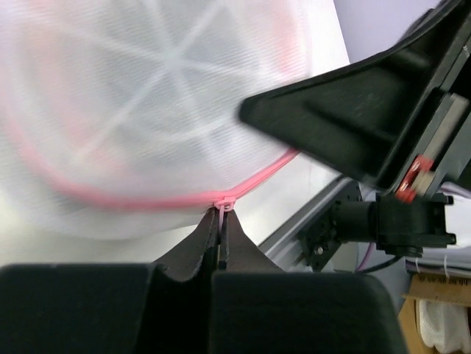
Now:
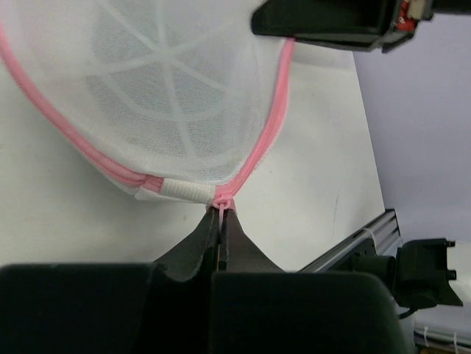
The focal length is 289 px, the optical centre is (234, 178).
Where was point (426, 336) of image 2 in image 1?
[417, 263]
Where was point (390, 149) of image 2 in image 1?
hidden
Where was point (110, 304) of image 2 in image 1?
on the gripper
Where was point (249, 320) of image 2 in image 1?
on the gripper
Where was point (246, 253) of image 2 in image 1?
on the gripper
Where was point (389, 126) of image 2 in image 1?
[372, 50]
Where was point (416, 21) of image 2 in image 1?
moved
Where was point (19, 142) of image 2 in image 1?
out of view
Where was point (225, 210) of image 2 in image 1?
on the gripper
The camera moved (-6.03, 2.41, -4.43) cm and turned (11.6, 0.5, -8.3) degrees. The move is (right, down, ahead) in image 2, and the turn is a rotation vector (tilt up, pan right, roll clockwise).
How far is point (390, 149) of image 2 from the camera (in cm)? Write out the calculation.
Same point in image 1: hidden, so can't triangulate
Depth ≈ 67.7 cm
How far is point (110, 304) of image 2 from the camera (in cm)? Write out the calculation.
Same point in image 1: it moves with the camera, so can't triangulate
Depth ≈ 3.1 cm
